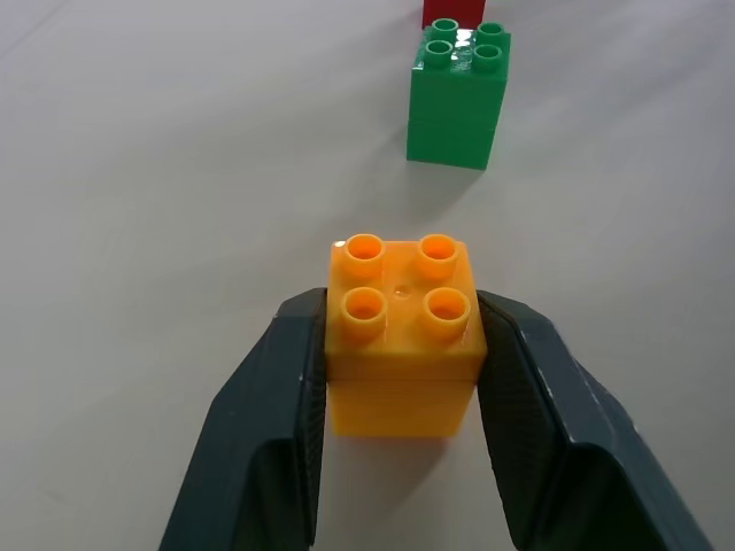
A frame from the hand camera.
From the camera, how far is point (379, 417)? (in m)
0.102 metres

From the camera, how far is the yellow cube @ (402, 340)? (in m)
0.085 metres

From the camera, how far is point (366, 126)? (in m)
0.190 metres

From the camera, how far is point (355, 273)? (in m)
0.094 metres

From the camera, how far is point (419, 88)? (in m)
0.155 metres

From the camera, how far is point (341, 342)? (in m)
0.084 metres

